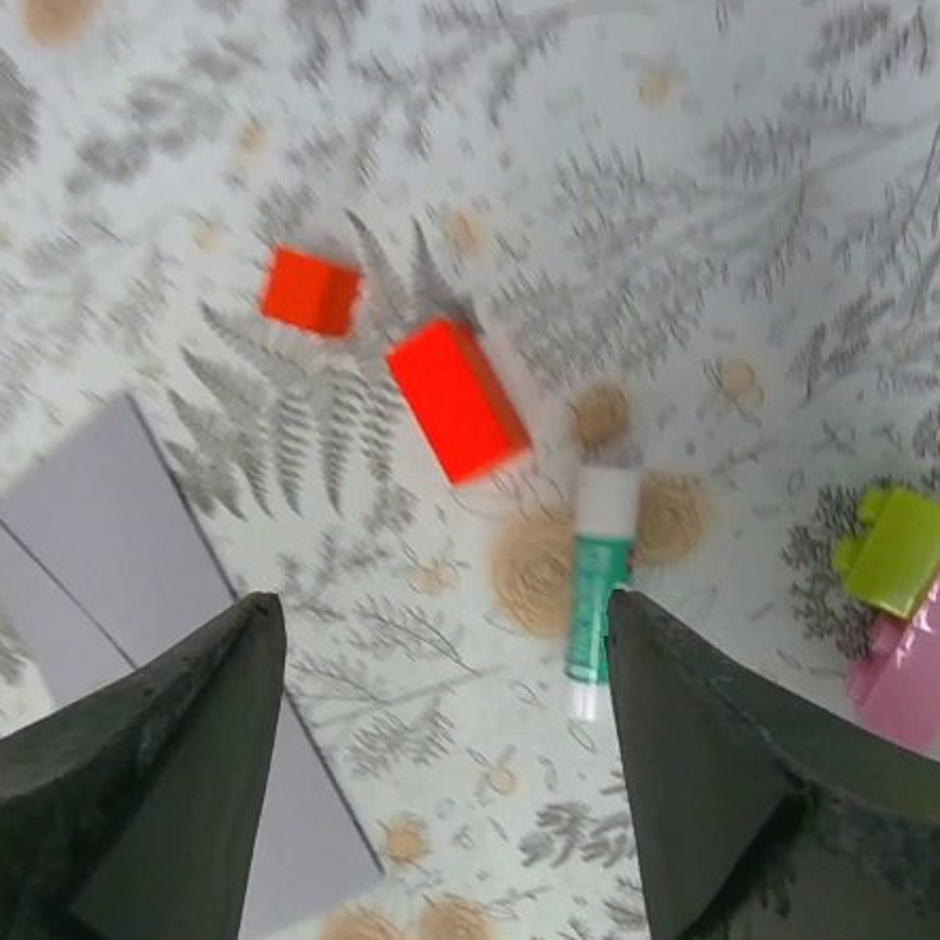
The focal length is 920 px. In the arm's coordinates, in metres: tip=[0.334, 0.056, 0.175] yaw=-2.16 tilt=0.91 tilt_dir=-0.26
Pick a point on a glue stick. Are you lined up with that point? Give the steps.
Glue stick: pixel (609, 481)
Spot straight below the gripper: (636, 542)
Gap right in the picture ≈ -0.008 m
Gap up in the picture ≈ 0.019 m
Picture right, in the arm's axes = (cos(yaw), sin(yaw)) = (cos(-2.16), sin(-2.16)) = (-0.556, -0.831)
Picture up, in the arm's axes = (-sin(yaw), cos(yaw)) = (0.831, -0.556)
Move = gap right × picture right + gap up × picture up = -0.008 × (-0.556, -0.831) + 0.019 × (0.831, -0.556) = (0.020, -0.004) m
Target = tip + move = (0.334, 0.056) + (0.020, -0.004) = (0.354, 0.052) m
Length of the move = √(0.020² + (-0.004)²) = 0.02040 m
Lined up (within 0.02 m)? 0.02040 ≥ 0.02, so no
